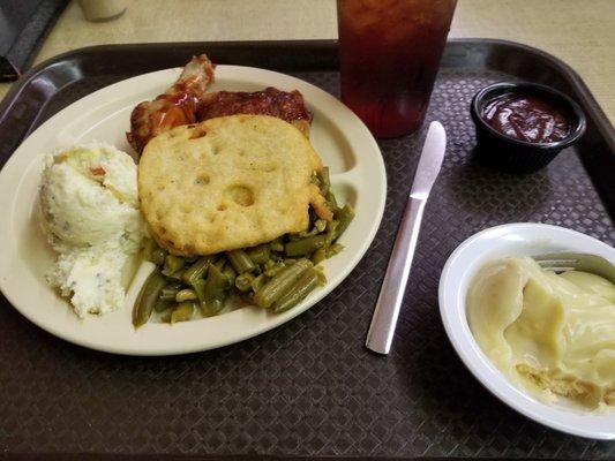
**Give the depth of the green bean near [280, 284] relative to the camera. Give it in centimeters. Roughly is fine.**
44 cm.

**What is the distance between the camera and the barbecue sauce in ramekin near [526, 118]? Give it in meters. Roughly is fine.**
0.52 m.

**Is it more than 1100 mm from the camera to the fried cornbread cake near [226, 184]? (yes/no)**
No.

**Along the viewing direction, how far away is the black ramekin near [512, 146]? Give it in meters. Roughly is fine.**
0.51 m.

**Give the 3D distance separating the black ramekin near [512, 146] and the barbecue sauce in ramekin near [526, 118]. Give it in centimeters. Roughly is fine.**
3 cm.

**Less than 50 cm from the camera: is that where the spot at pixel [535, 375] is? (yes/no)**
Yes.

